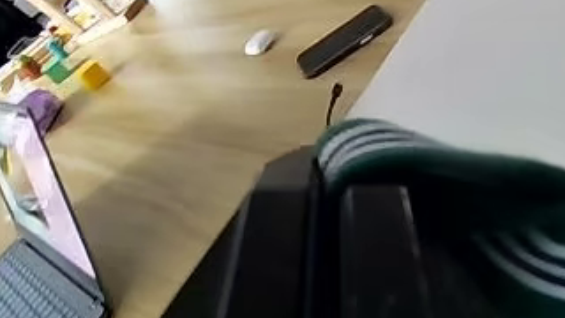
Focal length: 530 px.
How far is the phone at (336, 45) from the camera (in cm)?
71.2
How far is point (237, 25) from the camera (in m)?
0.959
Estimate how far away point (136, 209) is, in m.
0.694
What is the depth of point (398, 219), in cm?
7.6
